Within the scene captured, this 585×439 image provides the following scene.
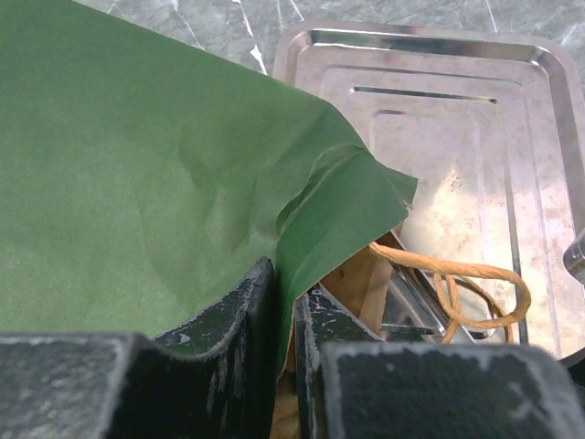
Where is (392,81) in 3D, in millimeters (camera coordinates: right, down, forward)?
(86, -118, 337)

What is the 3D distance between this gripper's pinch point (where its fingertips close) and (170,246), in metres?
0.089

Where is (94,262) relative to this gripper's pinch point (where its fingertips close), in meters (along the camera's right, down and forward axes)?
(-0.103, 0.005, 0.064)

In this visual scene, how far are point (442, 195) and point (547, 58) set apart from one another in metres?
0.168

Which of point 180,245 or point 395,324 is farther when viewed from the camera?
point 395,324

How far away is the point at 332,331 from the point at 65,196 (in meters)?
0.201

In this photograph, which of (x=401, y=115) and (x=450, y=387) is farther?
(x=401, y=115)

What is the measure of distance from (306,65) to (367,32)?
2.50 inches

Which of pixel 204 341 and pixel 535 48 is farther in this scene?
pixel 535 48

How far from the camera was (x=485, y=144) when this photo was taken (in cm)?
31.3

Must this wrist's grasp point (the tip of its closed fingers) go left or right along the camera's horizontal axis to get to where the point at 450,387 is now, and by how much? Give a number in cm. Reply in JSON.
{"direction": "right", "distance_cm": 1.6}

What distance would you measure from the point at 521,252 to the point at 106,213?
0.277 metres

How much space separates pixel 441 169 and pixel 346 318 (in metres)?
0.247

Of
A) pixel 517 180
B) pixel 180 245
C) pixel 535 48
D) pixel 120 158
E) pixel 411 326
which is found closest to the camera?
pixel 180 245

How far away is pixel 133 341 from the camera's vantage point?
3.6cm

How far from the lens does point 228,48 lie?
0.354 meters

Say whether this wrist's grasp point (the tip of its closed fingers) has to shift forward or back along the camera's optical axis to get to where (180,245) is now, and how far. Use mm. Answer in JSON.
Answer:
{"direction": "forward", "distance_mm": 62}

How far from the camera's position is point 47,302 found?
0.209 metres

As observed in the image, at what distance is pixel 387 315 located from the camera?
262 millimetres

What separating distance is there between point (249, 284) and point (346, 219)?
1.71 inches

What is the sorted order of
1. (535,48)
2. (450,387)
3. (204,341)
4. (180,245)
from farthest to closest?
1. (535,48)
2. (180,245)
3. (204,341)
4. (450,387)

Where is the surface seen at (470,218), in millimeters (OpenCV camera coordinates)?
(133, -1, 291)

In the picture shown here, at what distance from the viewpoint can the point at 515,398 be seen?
0.032 m

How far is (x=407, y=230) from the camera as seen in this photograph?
0.288m

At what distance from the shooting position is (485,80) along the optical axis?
13.26 inches

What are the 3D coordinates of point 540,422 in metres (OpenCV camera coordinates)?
(0.020, 0.016, 0.031)

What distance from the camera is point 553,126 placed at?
0.319 m
